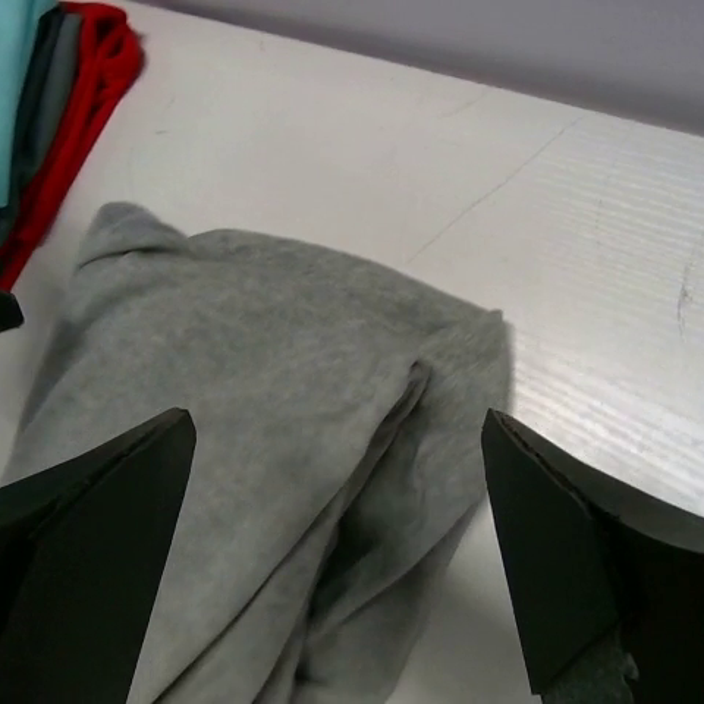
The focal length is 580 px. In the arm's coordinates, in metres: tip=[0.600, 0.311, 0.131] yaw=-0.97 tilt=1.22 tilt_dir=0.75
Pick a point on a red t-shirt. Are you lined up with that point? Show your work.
Red t-shirt: at (97, 74)
Spot straight below the gripper: (436, 465)
Error right in the image ≈ -0.217 m
Error up in the image ≈ 0.264 m
Image right, in the arm's axes = (cos(yaw), sin(yaw)) = (cos(-0.97), sin(-0.97)) = (0.565, -0.825)
Image up, in the arm's axes = (-sin(yaw), cos(yaw)) = (0.825, 0.565)
Move = error right * image right + error up * image up = -0.217 * (0.565, -0.825) + 0.264 * (0.825, 0.565) = (0.095, 0.328) m
Goal = tip + move = (0.600, 0.311) + (0.095, 0.328) = (0.695, 0.639) m
Distance to move = sqrt(0.095^2 + 0.328^2) = 0.341 m
Lined up (within 0.02 m)? 0.341 >= 0.02, so no
